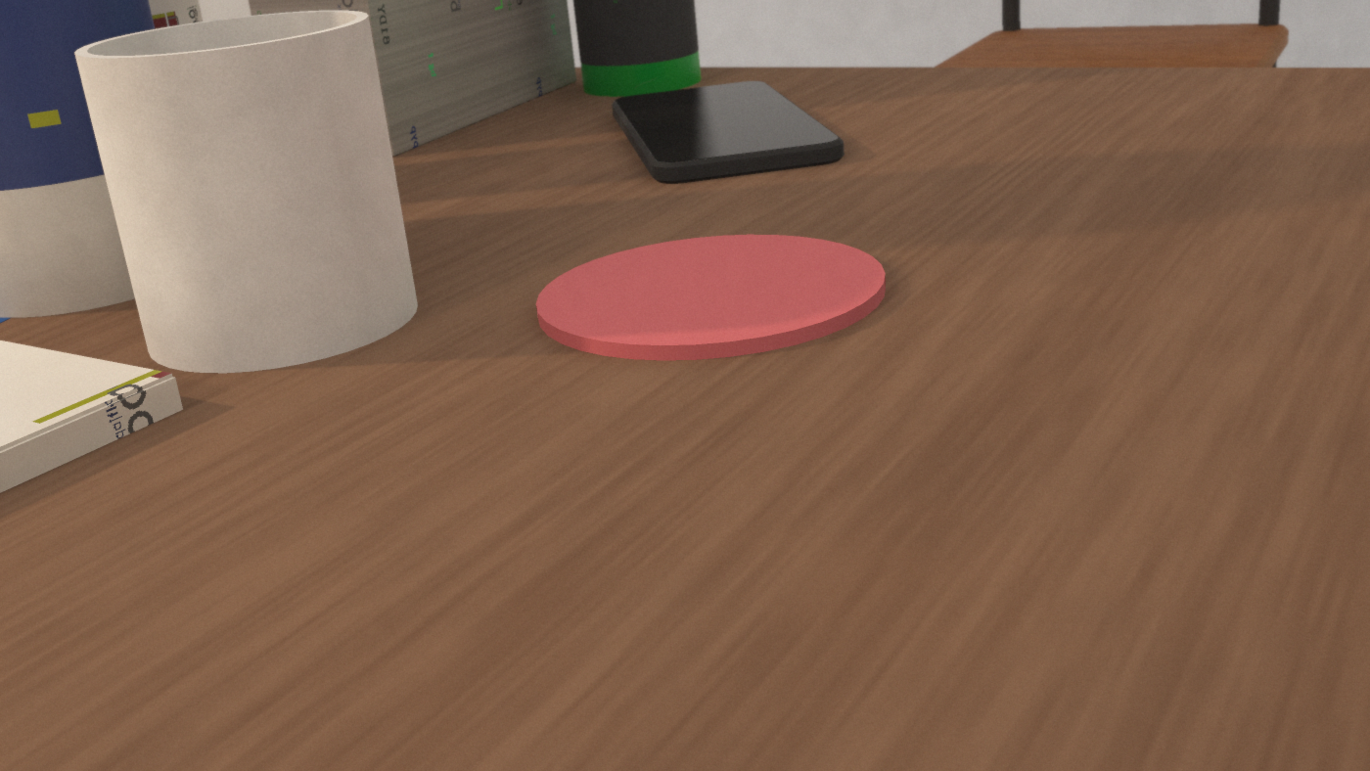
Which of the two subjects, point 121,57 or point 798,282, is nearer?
point 121,57

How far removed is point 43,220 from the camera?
1.418ft

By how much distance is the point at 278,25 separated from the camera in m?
0.41

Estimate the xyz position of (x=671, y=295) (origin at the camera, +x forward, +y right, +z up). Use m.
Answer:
(0.391, -0.004, 0.024)

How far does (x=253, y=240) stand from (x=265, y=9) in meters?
0.29

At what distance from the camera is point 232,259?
366 mm

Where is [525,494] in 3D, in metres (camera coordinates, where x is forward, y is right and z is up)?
(0.291, -0.032, -0.022)

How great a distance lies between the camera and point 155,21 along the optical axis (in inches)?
20.43

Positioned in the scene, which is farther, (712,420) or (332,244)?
(332,244)

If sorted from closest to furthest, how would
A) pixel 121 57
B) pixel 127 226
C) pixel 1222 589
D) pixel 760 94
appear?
pixel 1222 589, pixel 121 57, pixel 127 226, pixel 760 94

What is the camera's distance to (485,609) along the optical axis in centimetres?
24.9

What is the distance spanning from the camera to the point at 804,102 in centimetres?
65.1

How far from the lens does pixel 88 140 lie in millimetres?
431

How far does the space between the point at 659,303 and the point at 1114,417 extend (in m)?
0.13

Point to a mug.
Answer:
(252, 188)

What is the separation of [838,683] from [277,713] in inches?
3.46

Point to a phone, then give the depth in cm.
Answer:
(722, 132), 56.5 cm

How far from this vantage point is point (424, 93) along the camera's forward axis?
25.02 inches
